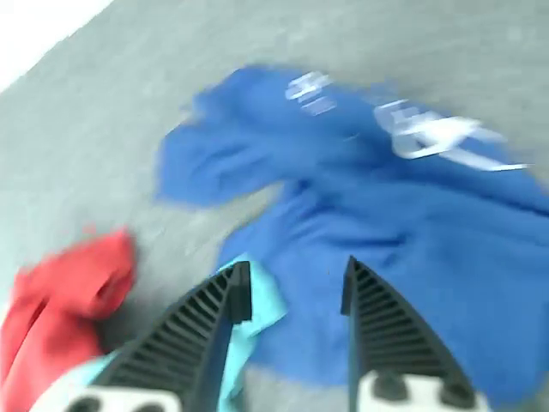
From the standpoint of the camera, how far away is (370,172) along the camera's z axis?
0.293 metres

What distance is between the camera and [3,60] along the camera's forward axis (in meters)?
0.400

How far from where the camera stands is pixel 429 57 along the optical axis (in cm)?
29.3

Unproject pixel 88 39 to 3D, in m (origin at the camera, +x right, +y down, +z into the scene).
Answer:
(-0.190, -0.172, 0.400)

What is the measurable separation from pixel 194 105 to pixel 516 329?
0.302 metres

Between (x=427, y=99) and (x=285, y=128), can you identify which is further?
(x=285, y=128)

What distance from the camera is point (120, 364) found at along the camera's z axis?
0.085 meters

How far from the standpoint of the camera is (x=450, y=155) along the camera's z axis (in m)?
0.277

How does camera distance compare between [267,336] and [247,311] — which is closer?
[247,311]

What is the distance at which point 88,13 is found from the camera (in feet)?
1.324

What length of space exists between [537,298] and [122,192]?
335mm

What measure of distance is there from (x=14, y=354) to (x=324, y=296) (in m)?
0.230

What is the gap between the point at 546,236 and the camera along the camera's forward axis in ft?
0.829

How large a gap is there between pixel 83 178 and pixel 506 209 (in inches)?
14.12

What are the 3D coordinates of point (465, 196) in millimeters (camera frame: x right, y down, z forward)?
(133, -7, 270)

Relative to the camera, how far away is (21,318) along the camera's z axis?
287 mm

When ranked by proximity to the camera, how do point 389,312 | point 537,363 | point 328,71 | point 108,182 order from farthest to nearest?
1. point 108,182
2. point 328,71
3. point 537,363
4. point 389,312

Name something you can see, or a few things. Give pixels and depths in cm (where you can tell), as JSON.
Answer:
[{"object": "light-blue shirt", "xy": [257, 312]}, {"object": "red shirt", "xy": [59, 300], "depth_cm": 28.9}, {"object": "blue shirt", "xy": [413, 206], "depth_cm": 28.0}]
